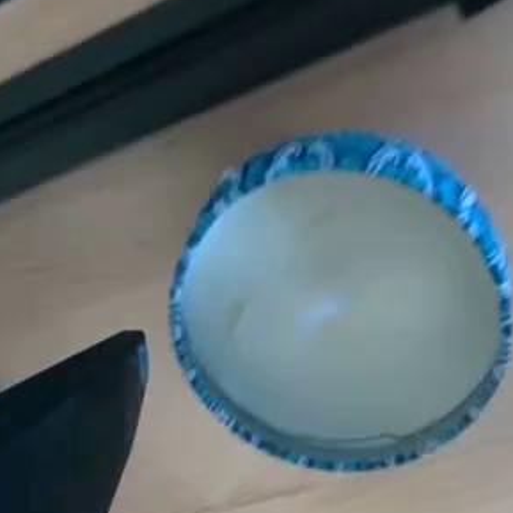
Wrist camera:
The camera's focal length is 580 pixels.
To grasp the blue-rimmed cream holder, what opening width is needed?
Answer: Around 0.058 metres across.
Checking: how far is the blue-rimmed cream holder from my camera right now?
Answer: Close to 0.103 metres.
